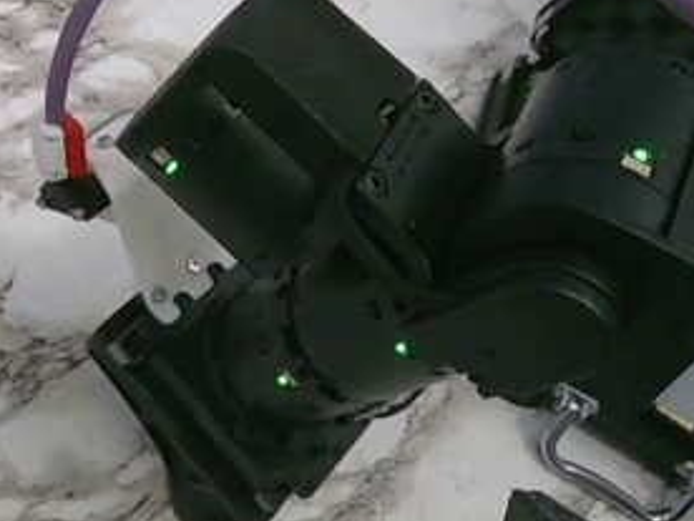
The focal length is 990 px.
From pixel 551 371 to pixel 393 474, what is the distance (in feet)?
0.934

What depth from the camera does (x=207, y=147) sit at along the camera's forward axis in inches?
10.53

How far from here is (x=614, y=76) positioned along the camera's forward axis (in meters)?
0.259

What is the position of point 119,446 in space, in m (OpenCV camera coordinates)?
(-0.104, 0.085, 0.438)

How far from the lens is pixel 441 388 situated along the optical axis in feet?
1.818

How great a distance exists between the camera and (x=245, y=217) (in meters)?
0.275

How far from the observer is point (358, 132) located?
10.36 inches

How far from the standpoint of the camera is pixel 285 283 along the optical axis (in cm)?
32.5

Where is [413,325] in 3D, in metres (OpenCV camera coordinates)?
(0.017, 0.017, 0.256)

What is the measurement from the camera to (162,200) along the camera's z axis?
356 millimetres

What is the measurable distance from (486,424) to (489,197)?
13.25 inches

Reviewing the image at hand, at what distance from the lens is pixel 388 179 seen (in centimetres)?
26.1

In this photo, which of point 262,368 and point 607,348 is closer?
point 607,348

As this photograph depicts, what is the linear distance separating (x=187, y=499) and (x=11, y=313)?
11.7 cm

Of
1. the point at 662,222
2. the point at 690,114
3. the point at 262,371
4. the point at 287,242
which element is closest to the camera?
the point at 662,222

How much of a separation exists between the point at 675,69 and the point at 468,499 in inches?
12.83

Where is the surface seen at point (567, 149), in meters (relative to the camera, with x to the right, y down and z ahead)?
(0.051, -0.025, 0.241)

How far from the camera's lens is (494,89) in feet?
2.175

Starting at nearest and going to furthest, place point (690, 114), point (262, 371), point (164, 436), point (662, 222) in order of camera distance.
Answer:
point (662, 222) → point (690, 114) → point (262, 371) → point (164, 436)

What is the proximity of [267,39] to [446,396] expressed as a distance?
33.3 centimetres

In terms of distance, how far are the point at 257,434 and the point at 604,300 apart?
0.547 ft

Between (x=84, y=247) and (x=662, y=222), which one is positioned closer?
(x=662, y=222)

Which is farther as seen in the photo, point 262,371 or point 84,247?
point 84,247
